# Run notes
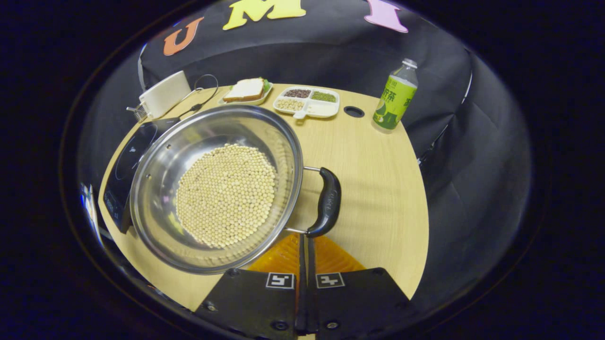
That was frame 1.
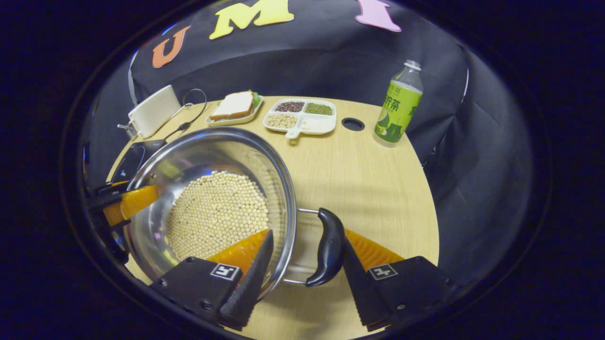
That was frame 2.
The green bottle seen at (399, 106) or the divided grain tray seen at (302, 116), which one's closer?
The green bottle
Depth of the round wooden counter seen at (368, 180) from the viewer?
234 millimetres
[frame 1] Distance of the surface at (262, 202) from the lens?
201 millimetres
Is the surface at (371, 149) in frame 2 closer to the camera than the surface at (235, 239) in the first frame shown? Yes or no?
No
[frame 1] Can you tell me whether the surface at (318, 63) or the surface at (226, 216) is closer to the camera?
The surface at (226, 216)
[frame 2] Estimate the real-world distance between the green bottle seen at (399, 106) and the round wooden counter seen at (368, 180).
158 millimetres
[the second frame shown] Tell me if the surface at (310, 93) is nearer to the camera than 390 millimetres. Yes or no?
No
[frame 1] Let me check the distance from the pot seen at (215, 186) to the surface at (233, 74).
636 millimetres
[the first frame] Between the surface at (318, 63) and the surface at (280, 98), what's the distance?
295 millimetres
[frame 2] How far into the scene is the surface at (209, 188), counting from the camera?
217 millimetres
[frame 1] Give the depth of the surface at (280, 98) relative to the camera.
363 millimetres
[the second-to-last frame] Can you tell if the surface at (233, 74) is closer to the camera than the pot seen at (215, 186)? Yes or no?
No
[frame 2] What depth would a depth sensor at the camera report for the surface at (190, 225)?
179 millimetres
